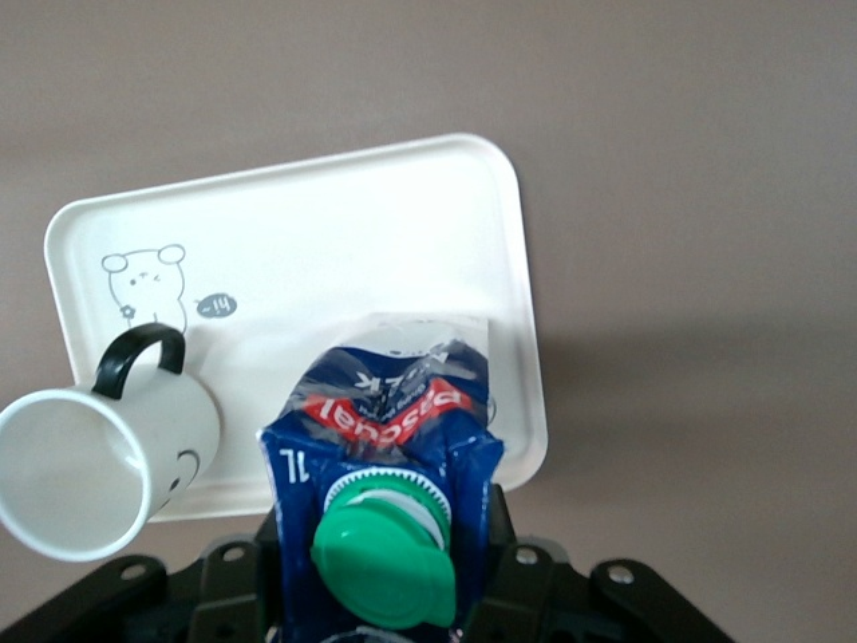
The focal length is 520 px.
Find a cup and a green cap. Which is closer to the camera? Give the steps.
Cup: pixel (94, 458), depth ≈ 33.8 cm
Green cap: pixel (382, 535), depth ≈ 11.3 cm
Comparison: 11.3 < 33.8
Closer: green cap
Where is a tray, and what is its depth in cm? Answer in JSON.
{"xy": [260, 261], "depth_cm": 33.5}
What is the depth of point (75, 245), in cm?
34.8
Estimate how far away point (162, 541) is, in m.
0.375
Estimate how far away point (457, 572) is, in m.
0.125
